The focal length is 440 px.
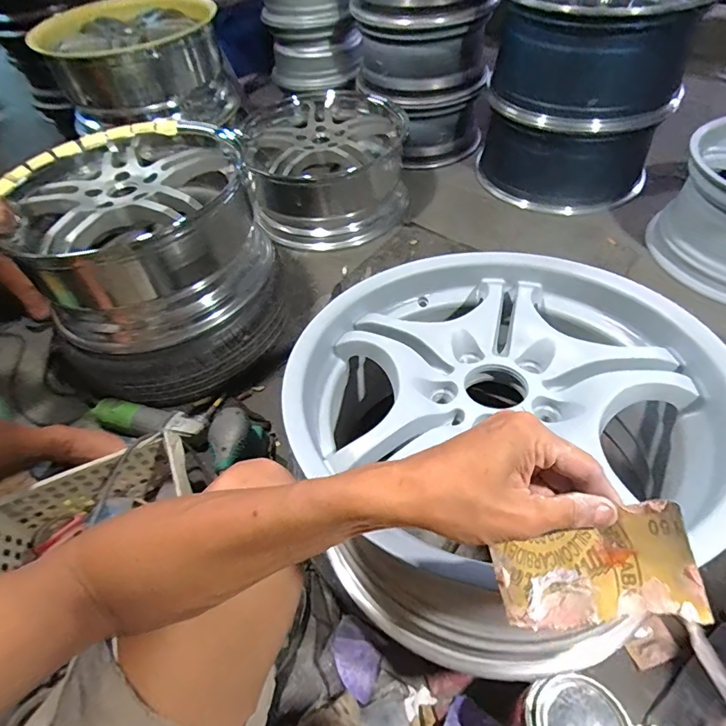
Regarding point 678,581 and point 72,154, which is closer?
point 678,581

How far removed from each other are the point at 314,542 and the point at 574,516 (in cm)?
15.8

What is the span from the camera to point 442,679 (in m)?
0.631

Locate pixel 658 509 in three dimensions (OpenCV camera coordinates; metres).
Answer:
(0.172, 0.085, 0.259)

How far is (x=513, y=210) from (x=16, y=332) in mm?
1400

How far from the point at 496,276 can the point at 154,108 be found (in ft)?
3.892

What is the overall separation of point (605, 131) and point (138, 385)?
131.0 cm

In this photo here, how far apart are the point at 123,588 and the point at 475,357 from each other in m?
0.425

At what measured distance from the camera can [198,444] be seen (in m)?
0.874

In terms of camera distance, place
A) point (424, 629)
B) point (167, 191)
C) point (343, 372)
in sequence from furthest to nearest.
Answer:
point (167, 191), point (343, 372), point (424, 629)

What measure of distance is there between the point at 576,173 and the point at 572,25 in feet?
1.208

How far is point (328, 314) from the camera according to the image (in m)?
0.571

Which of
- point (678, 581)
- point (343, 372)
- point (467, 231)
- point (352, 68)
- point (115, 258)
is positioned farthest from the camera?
point (352, 68)

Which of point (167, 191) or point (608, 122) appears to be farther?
point (608, 122)

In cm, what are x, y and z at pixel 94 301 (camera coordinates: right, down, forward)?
(-49.6, -11.4, 81.9)

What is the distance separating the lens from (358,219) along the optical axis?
1266mm

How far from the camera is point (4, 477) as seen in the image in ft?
2.808

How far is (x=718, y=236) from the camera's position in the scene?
98.8 centimetres

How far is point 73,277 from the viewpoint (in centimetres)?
77.7

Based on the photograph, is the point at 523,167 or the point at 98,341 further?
the point at 523,167

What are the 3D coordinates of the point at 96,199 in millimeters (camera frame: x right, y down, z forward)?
(-535, -328, 891)

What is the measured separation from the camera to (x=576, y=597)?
0.888ft

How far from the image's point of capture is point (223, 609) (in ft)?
1.085
